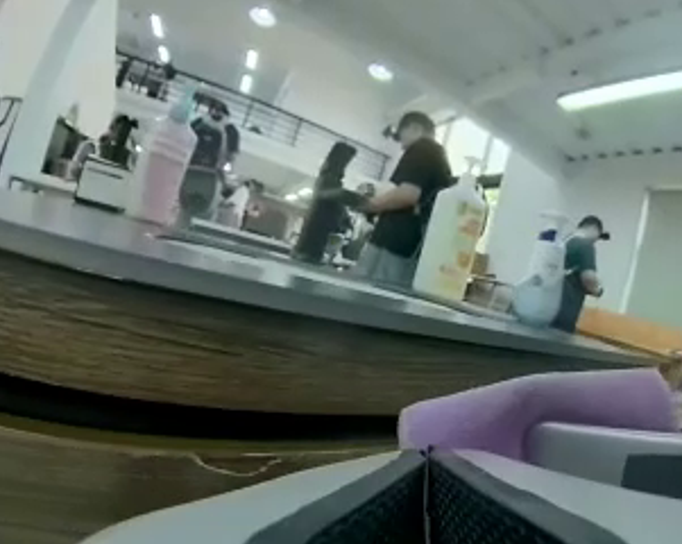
between the surface at 644,300 and the surface at 517,388 which is further from camera
Reply in plain English. Answer: Looks like the surface at 644,300.
between the surface at 621,316 and the surface at 257,406 which is further from camera
Reply in plain English. Answer: Looks like the surface at 621,316.
between the surface at 526,255 and the surface at 148,248 which is further from camera
Reply in plain English. Answer: Looks like the surface at 526,255.
Estimate the camera's range to the surface at 433,259. Reply in plain English. Answer: The surface at 433,259 sits about 0.641 meters away.
